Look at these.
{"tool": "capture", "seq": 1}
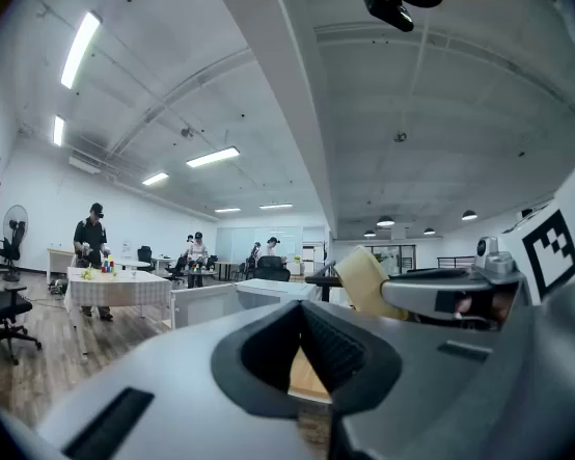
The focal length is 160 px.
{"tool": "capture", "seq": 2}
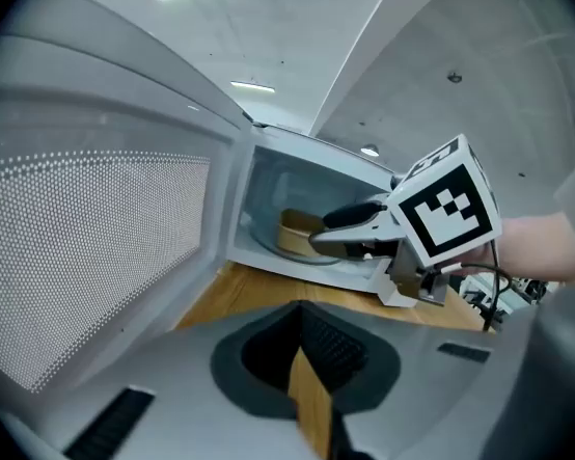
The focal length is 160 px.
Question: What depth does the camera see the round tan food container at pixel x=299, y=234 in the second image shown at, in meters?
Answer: 0.28

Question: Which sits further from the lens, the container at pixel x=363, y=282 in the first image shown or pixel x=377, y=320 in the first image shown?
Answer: container at pixel x=363, y=282 in the first image shown

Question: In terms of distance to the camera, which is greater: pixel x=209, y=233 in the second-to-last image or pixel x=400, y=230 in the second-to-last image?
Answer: pixel x=209, y=233 in the second-to-last image

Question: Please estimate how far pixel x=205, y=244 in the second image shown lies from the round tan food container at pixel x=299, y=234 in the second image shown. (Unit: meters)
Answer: 0.16

